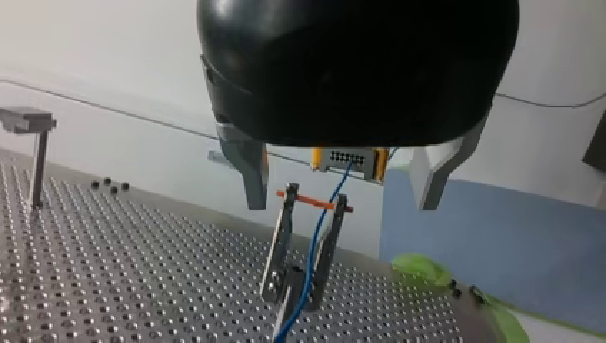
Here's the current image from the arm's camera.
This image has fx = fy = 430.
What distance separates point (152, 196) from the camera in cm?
~64.5 cm.
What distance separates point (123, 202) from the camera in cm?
~59.5 cm.
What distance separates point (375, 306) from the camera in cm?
~48.4 cm.
